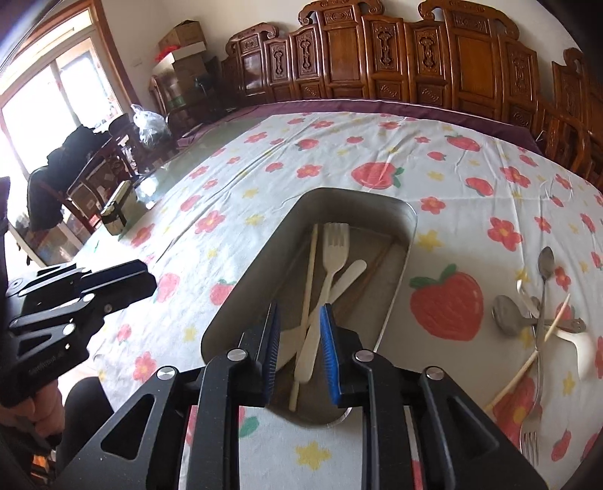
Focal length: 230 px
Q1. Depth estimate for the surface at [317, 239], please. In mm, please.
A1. 266 mm.

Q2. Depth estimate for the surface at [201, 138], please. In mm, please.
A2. 756 mm.

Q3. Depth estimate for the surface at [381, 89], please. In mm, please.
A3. 928 mm.

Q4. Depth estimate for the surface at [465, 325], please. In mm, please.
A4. 165 mm.

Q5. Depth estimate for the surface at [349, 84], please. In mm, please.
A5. 1004 mm.

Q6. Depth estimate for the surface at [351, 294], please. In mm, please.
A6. 215 mm.

